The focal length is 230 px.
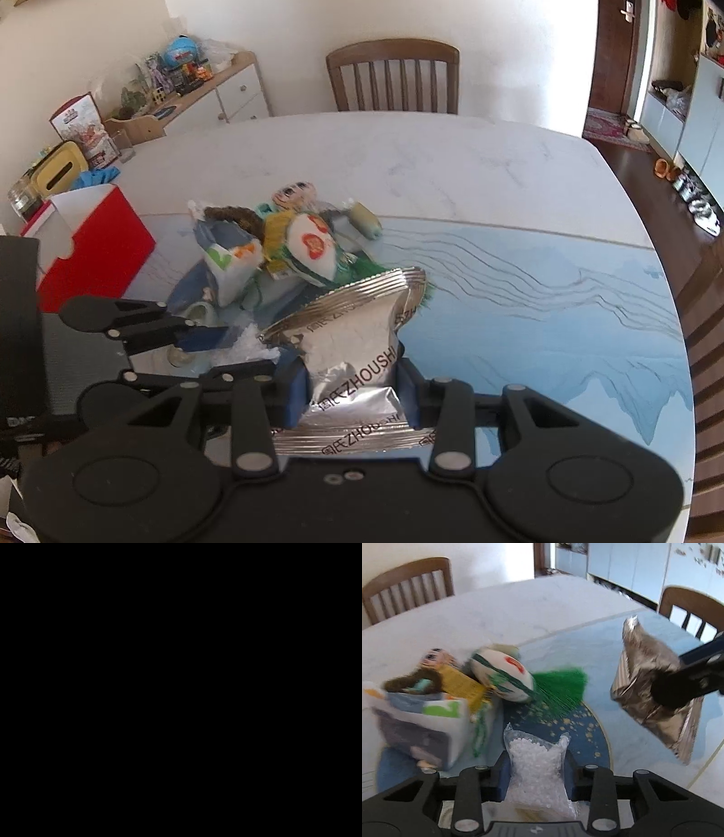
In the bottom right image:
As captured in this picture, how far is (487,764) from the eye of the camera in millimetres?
208

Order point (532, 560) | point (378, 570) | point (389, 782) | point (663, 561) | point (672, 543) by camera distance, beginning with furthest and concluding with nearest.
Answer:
point (663, 561), point (672, 543), point (532, 560), point (378, 570), point (389, 782)

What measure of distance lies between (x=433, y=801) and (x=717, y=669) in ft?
0.45

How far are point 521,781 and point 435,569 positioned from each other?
1.09 meters

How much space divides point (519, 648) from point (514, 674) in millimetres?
138

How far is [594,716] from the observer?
25.0cm

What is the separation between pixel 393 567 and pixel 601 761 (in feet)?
3.90

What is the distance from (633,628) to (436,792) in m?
0.16

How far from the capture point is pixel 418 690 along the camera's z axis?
0.668 ft

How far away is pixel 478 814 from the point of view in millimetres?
63

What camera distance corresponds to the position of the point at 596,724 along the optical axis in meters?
0.24

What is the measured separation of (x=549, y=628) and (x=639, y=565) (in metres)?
2.02

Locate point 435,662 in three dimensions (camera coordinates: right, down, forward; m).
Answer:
(-0.135, -0.036, 0.273)

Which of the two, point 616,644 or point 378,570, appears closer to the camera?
point 616,644

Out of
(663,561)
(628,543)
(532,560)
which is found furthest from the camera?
(628,543)

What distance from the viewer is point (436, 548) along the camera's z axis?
0.91 m

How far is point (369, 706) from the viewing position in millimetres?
177

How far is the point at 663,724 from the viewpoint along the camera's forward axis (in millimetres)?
133

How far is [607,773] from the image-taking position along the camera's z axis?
0.09 metres

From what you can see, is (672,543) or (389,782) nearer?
(389,782)

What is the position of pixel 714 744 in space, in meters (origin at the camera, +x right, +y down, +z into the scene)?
(0.203, 0.062, 0.218)

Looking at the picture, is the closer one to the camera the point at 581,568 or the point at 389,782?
the point at 389,782

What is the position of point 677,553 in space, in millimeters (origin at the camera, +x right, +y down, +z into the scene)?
(1115, -1140, 1460)
